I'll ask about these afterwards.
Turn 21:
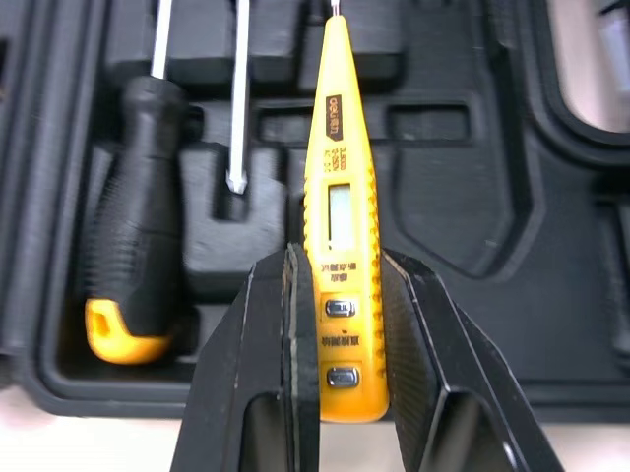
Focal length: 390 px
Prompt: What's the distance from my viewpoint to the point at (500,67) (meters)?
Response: 0.130

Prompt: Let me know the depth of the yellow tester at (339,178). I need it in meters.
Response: 0.096

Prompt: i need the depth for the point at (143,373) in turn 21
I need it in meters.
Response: 0.110

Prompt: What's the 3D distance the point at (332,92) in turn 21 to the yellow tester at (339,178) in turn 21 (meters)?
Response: 0.027

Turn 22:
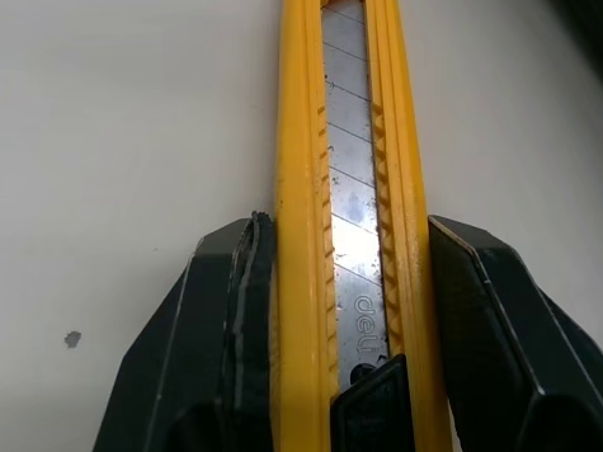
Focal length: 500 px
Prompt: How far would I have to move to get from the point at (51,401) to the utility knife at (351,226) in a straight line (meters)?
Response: 0.064

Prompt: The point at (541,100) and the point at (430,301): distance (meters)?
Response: 0.061

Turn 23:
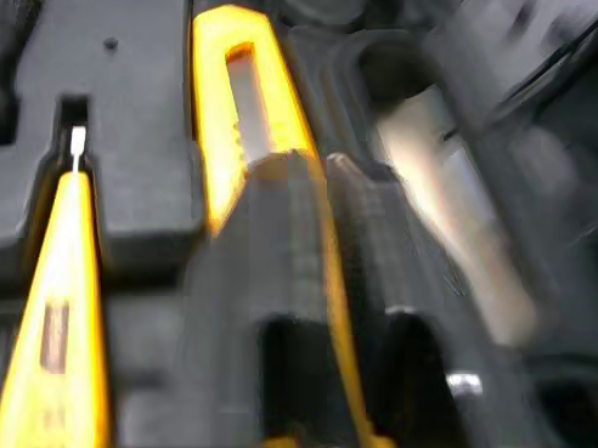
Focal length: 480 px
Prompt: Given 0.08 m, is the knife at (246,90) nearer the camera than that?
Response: No

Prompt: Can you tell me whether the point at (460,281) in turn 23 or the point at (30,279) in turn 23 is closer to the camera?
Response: point at (460,281) in turn 23

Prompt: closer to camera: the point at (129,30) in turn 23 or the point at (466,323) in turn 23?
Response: point at (466,323) in turn 23

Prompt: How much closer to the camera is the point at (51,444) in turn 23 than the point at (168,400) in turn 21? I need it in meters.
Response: 0.032

